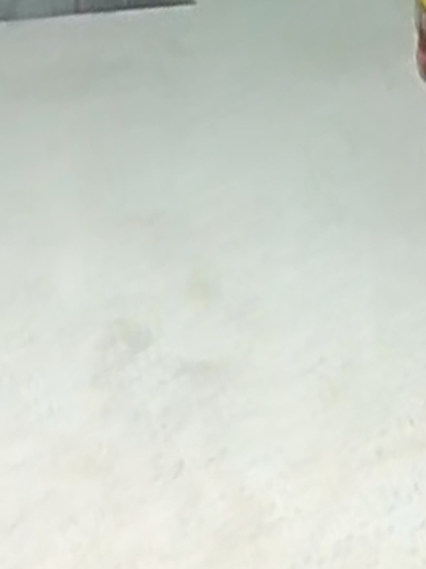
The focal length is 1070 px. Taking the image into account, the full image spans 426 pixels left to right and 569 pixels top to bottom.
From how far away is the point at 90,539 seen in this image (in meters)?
0.528

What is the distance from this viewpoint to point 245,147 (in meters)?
0.847

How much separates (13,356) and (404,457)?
0.236m

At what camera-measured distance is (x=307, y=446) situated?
1.857 ft

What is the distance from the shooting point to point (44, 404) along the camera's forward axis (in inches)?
23.74

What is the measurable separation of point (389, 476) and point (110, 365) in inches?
7.03

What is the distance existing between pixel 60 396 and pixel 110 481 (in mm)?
73

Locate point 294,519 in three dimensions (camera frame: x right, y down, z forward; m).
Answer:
(0.041, 0.116, 0.529)

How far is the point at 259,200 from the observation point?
0.788 meters

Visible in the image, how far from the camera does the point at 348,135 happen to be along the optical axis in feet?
2.863

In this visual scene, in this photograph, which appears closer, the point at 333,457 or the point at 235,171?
the point at 333,457

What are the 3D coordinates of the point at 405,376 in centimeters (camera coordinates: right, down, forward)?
(11.0, 5.3, 60.2)

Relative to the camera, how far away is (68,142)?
0.855 m

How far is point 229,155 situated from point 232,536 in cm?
38.2

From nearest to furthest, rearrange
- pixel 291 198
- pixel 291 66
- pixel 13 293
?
1. pixel 13 293
2. pixel 291 198
3. pixel 291 66

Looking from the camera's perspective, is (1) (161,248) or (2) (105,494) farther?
(1) (161,248)

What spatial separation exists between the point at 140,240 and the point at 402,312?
7.61 inches

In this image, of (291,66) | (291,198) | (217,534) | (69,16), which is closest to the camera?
(217,534)

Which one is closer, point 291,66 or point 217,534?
point 217,534

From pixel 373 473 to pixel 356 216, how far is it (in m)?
0.265

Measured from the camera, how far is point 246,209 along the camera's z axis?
774 millimetres

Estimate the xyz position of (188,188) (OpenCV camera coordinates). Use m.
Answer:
(-0.018, -0.071, 0.798)

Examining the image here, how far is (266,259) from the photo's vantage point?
72.0 cm
